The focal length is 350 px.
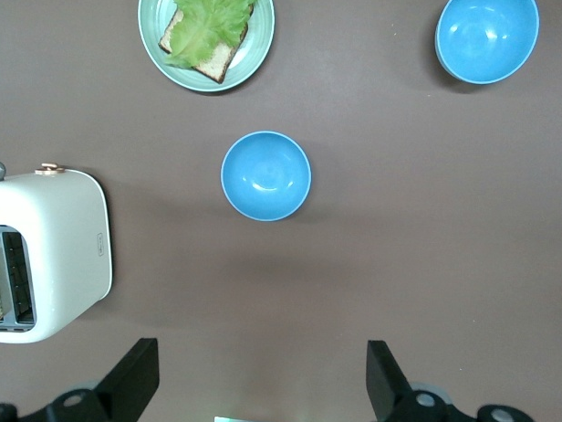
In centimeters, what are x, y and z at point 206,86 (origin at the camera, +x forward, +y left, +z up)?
(53.8, 11.3, 18.9)

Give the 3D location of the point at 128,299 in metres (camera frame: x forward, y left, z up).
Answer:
(0.641, 0.277, -0.160)

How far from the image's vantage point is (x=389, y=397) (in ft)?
0.378

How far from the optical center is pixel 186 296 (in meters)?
0.633

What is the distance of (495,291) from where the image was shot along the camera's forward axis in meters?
0.601

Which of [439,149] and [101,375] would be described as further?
[101,375]

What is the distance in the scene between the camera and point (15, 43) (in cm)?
55.7

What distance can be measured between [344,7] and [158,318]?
603mm

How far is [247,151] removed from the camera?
547 millimetres

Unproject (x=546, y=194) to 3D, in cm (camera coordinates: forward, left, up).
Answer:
(56.1, -42.9, 2.7)

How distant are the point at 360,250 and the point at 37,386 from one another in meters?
0.679

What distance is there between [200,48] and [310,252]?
36.1 cm

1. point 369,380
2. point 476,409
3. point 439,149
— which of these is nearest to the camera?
point 369,380

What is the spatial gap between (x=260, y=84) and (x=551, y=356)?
0.695 m

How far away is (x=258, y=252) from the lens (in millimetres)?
609

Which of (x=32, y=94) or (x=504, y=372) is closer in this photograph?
(x=32, y=94)

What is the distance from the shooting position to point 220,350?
653mm

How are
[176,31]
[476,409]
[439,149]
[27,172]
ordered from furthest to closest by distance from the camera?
1. [476,409]
2. [27,172]
3. [439,149]
4. [176,31]

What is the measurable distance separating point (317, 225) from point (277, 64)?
26.1 centimetres

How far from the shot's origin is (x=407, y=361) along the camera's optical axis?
0.638m

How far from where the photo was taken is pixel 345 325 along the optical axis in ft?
2.063

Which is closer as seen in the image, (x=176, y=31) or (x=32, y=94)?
(x=176, y=31)

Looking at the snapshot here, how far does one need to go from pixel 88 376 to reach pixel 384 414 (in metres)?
0.744
